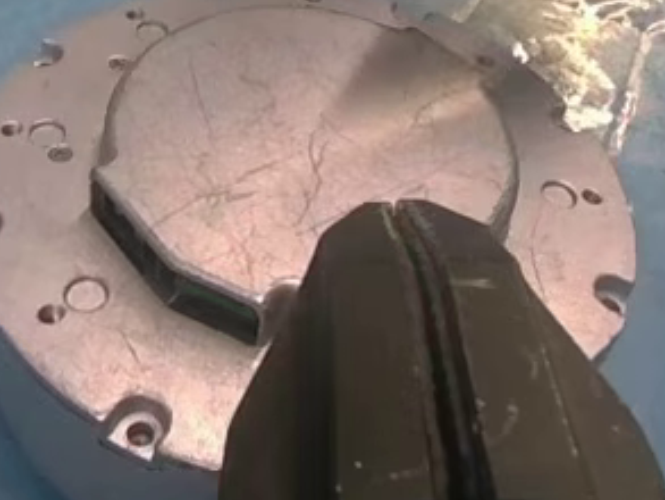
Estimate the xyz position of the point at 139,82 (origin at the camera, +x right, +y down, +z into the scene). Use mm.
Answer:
(-28, -24, 127)

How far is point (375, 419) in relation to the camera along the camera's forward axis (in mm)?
65

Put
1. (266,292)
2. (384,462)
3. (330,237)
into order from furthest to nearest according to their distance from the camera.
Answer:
(266,292) → (330,237) → (384,462)

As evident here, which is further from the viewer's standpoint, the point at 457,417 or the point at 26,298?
the point at 26,298

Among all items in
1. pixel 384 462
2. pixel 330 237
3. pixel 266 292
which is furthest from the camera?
pixel 266 292

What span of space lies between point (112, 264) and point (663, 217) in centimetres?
12.9

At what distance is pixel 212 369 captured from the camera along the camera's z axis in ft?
0.346

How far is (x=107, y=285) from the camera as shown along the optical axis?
11.0cm

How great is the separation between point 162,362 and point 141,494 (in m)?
0.016

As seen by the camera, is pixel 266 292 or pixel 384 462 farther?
pixel 266 292

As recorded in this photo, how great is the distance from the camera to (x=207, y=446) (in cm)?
10.0

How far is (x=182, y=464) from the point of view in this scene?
99mm

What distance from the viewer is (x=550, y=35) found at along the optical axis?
232 millimetres

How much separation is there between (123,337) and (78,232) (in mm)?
17

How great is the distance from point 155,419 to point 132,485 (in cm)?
1.1

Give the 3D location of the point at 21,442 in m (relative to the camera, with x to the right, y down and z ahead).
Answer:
(-0.044, 0.027, 0.127)

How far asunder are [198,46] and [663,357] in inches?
3.99

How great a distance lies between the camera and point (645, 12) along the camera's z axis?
0.808 feet

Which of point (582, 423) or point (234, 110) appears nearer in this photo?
point (582, 423)

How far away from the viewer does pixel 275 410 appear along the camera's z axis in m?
0.070

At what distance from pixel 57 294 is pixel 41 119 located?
0.095 ft

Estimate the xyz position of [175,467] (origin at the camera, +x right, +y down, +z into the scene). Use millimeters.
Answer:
(-17, 24, 99)

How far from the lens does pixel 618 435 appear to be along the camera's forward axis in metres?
0.066
